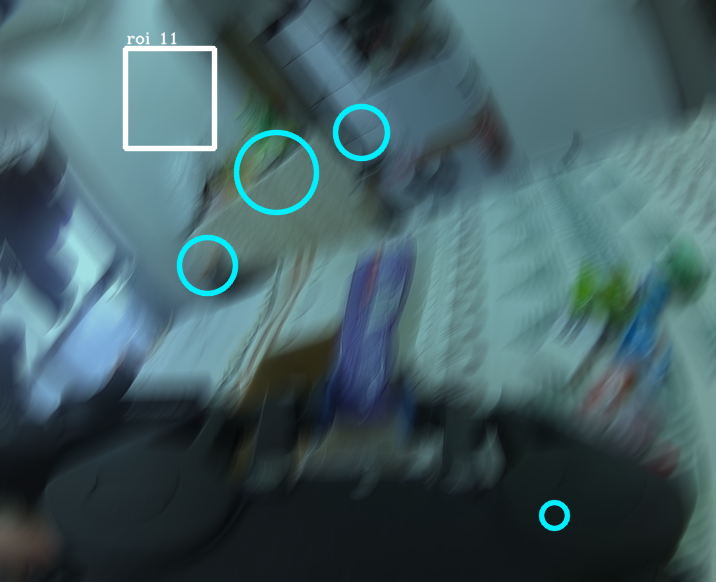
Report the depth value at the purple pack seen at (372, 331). roughly 5.5 in
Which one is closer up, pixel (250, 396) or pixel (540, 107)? pixel (250, 396)
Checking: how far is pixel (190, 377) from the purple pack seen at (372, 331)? roughly 29.4 in
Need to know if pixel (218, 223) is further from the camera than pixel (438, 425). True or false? true
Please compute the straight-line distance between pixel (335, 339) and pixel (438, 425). roughly 9.6 in
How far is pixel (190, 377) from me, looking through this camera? roughly 28.3 in
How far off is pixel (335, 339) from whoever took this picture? roughly 12.9 in
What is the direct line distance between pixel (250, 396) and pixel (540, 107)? roughly 60.8 in
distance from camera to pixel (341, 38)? roughly 93.8 in
